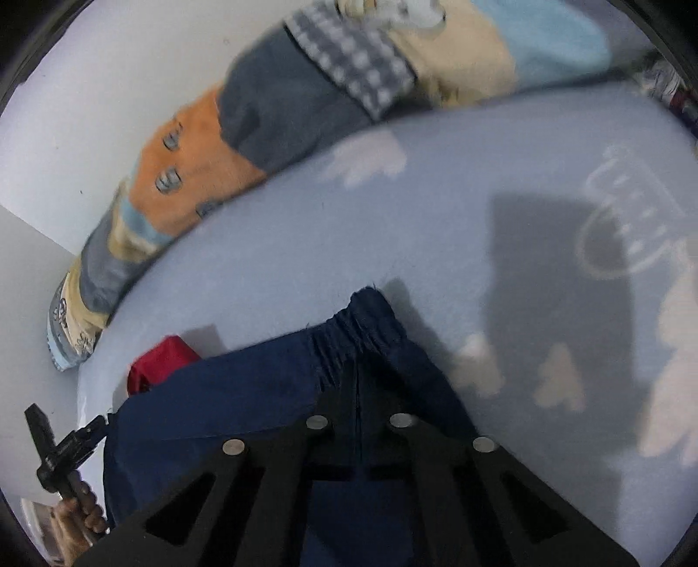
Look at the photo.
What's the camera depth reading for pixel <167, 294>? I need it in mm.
I'd say 284 millimetres.

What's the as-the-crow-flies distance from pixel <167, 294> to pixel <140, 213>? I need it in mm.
That's roughly 114 millimetres.

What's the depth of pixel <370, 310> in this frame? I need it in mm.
Roughly 135 millimetres.

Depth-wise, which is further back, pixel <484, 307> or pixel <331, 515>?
Farther: pixel <484, 307>

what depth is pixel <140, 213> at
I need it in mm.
Maybe 246 millimetres.

